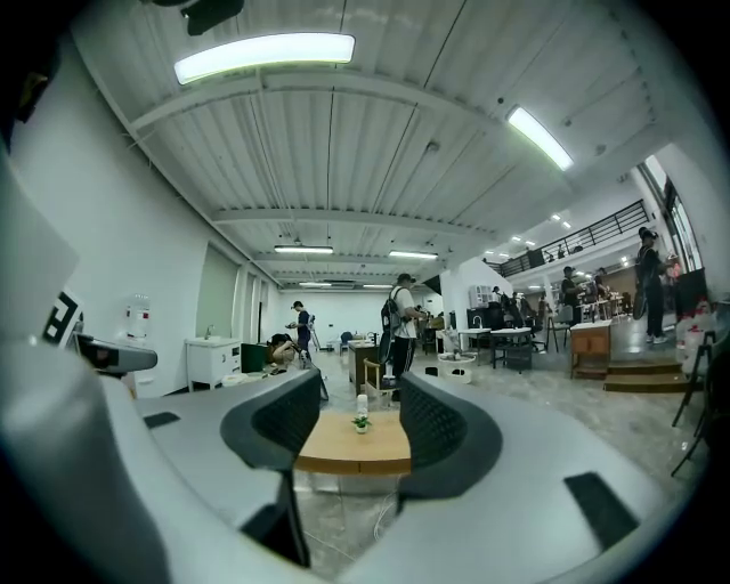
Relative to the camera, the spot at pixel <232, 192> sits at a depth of 1.94 m.
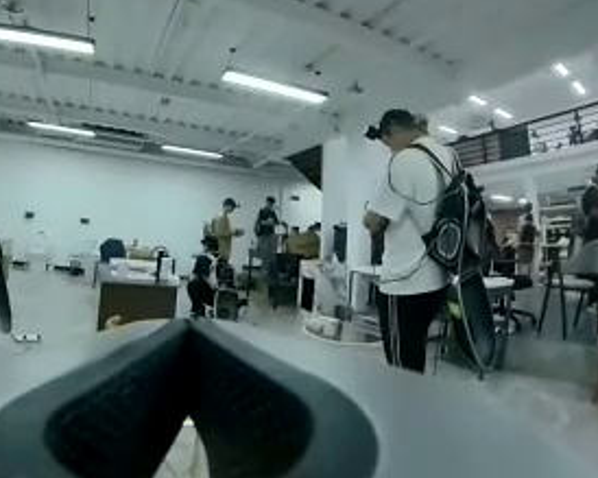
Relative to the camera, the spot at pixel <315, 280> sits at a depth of 4.41 m.
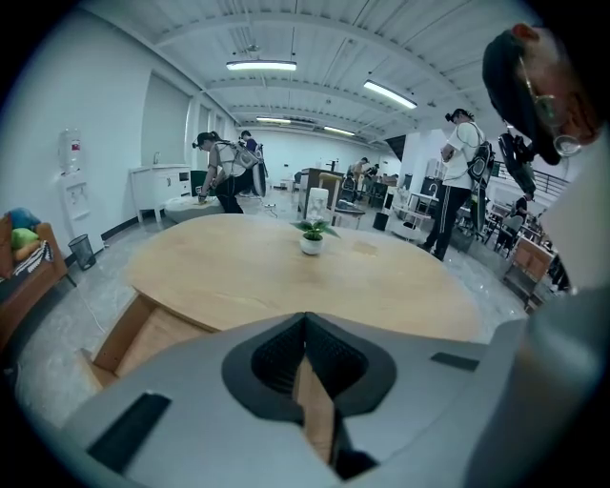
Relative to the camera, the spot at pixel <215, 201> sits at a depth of 1.74 m.
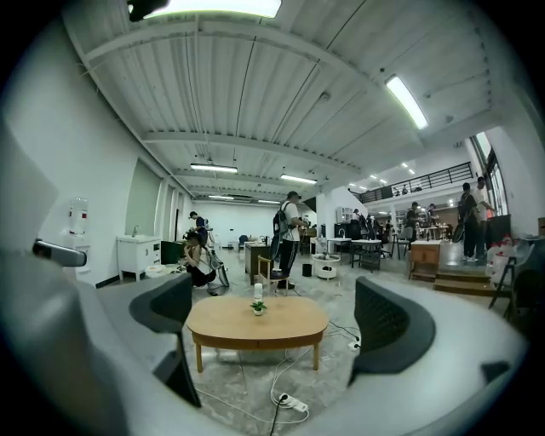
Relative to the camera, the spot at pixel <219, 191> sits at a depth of 5.02 m.
